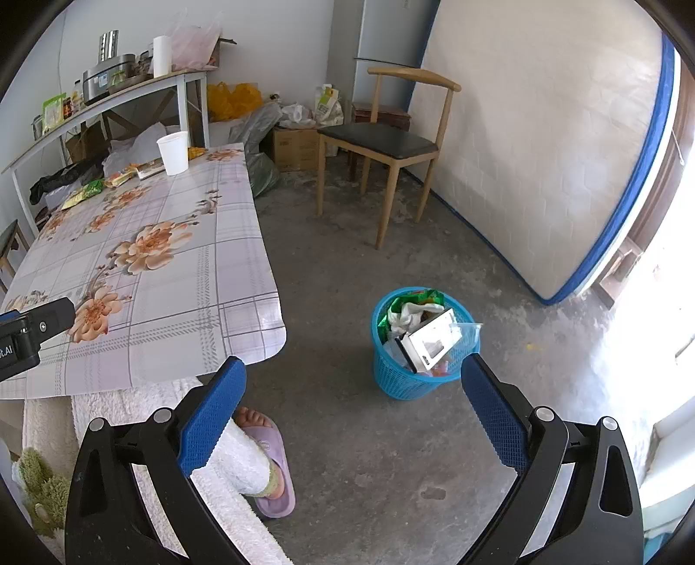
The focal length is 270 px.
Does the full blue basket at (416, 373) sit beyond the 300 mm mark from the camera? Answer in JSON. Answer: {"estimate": true}
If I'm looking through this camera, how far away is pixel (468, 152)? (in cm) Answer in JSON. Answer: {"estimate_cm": 116.4}
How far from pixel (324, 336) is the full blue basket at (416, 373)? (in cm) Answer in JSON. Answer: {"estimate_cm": 35.4}
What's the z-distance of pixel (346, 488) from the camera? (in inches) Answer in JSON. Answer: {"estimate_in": 19.2}
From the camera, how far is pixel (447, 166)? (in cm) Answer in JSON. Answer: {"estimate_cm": 132.6}
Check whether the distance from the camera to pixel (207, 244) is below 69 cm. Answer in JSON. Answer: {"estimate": true}
